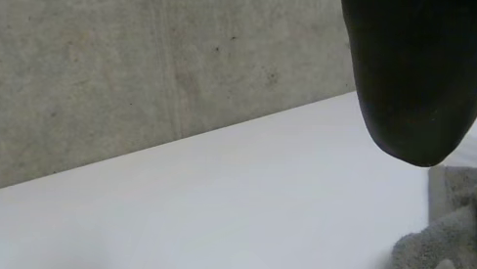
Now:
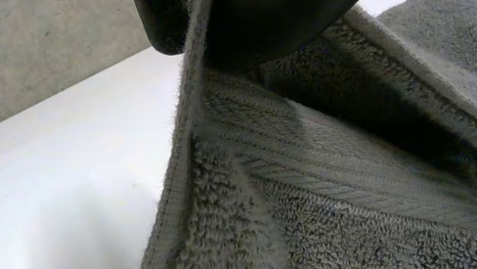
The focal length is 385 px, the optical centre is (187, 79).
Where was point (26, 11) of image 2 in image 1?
[39, 89]
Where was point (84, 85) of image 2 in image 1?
[75, 175]
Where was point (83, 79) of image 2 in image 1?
[78, 166]
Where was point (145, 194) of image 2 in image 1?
out of view
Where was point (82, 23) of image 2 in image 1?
[91, 111]
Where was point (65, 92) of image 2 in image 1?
[54, 177]
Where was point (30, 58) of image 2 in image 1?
[30, 135]
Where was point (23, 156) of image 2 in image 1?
out of view
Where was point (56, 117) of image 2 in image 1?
[32, 210]
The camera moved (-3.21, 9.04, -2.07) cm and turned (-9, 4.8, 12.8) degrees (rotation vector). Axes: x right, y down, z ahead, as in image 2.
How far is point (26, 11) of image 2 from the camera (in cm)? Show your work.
In image 1: (39, 89)
Lens distortion: small
Without the rotation = (39, 89) rotated by (9, -4.8, -12.8) degrees = (0, 66)
Disparity in y = 66 - 11 = 55 px
Pixels from centre = 66 - 79 = -13 px
Depth = (focal length × move down - pixels from centre × move ahead) / disparity = (385 × 9.04 - (-13) × (-2.07)) / 55 = (3480.4 - 26.91) / 55 = 3453.49 / 55 = 62.8 cm
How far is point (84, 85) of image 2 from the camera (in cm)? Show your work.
In image 1: (75, 175)
Lens distortion: small
Without the rotation = (75, 175) rotated by (9, -4.8, -12.8) degrees = (61, 140)
Disparity in y = 140 - 85 = 55 px
Pixels from centre = 140 - 79 = 61 px
Depth = (focal length × move down - pixels from centre × move ahead) / disparity = (385 × 9.04 - 61 × (-2.07)) / 55 = (3480.4 - (-126.27)) / 55 = 3606.67 / 55 = 65.6 cm
